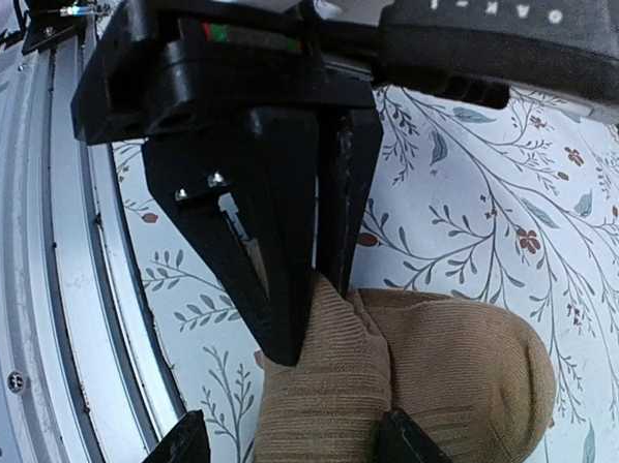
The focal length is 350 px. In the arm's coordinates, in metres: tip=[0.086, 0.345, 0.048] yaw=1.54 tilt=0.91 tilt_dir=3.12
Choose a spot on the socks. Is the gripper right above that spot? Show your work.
Socks: at (318, 412)
Spot straight below the gripper: (294, 425)
Error right in the picture ≈ 0.008 m
Error up in the picture ≈ 0.003 m
Picture right, in the arm's axes = (cos(yaw), sin(yaw)) = (cos(1.54), sin(1.54)) = (0.031, 1.000)
Picture up, in the arm's axes = (-sin(yaw), cos(yaw)) = (-1.000, 0.031)
Move = error right * picture right + error up * picture up = 0.008 * (0.031, 1.000) + 0.003 * (-1.000, 0.031) = (-0.003, 0.008) m
New position = tip + move = (0.086, 0.345) + (-0.003, 0.008) = (0.083, 0.353) m
Length of the move = sqrt((-0.003)^2 + 0.008^2) = 0.009 m
Lined up (within 0.02 m)? 0.009 < 0.02, so yes
